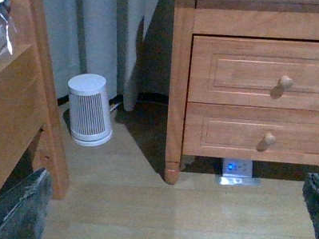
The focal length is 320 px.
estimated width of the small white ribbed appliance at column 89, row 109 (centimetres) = 11.9
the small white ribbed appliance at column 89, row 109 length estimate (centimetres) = 22.1
